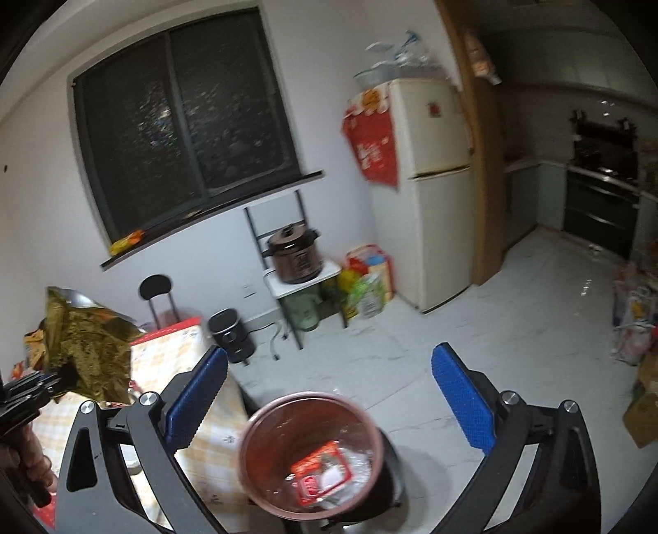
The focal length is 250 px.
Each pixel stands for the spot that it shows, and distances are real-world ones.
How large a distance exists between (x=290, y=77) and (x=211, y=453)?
177.6 centimetres

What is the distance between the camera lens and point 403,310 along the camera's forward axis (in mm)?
1623

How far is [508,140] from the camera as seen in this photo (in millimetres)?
2037

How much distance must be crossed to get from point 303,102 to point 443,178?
95.6 cm

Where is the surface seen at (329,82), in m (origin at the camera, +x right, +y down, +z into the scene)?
(0.009, -1.238, 1.304)

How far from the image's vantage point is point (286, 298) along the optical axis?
58.64 inches

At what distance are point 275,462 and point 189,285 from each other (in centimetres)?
134.8

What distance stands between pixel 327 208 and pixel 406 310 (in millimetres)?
866

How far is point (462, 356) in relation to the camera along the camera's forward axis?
1170mm

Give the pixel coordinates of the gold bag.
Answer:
[82,349]

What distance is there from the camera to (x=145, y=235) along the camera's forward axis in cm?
128.4

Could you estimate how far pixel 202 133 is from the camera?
1.271m

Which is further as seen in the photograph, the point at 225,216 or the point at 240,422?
the point at 225,216

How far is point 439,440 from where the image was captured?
0.823m

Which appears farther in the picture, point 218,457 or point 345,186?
point 345,186

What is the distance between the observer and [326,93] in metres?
1.333

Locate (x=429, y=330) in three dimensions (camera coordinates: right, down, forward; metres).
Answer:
(0.606, 0.346, 1.404)

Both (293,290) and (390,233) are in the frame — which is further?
(390,233)
